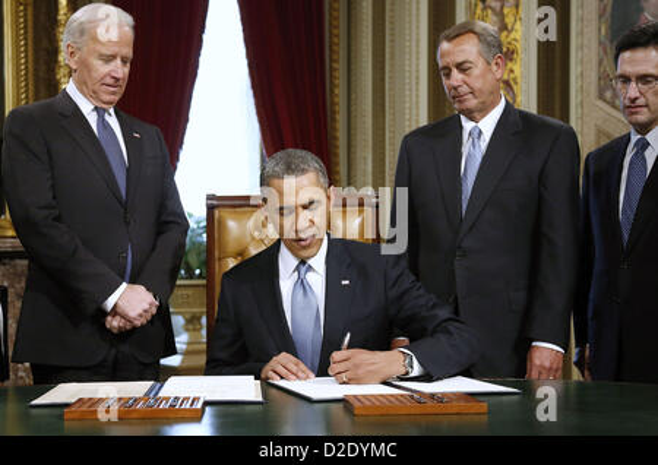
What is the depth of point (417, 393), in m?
1.706
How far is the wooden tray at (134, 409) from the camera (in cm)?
154.6
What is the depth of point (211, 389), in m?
1.848
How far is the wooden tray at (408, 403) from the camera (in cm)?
157.4
